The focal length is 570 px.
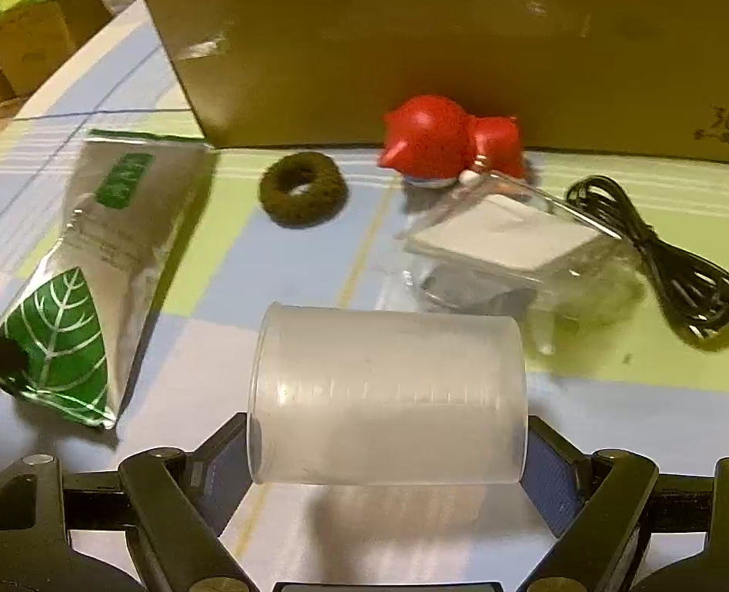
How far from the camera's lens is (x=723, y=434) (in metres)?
0.17

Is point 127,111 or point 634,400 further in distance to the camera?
point 127,111

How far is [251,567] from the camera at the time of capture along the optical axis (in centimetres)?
18.1

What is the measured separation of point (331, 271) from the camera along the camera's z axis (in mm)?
264

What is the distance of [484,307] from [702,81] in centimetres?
15.9

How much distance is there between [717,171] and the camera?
10.10 inches

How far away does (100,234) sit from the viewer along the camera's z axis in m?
0.25

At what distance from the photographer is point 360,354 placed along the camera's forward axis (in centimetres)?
13.2

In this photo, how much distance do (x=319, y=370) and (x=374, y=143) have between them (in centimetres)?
21.2

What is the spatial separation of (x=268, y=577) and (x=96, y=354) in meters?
0.12

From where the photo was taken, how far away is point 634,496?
0.255 feet

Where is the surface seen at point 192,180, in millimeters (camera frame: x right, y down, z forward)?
(-96, -64, 309)

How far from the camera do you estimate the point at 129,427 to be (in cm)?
22.7

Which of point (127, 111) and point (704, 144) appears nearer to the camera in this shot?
point (704, 144)

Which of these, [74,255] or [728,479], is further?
[74,255]

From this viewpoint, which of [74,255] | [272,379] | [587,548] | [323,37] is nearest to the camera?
[587,548]

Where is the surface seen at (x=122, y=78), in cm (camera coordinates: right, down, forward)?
(-22.0, -19.6, 46.3)

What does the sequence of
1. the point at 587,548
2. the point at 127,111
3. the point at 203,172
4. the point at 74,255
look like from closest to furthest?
the point at 587,548 → the point at 74,255 → the point at 203,172 → the point at 127,111

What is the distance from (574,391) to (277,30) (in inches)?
8.63

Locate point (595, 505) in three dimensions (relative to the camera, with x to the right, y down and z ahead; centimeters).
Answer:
(3.4, 3.1, 7.6)

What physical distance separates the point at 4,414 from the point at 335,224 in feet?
0.64

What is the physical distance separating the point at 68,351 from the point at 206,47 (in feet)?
0.58

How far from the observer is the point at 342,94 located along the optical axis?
0.955ft
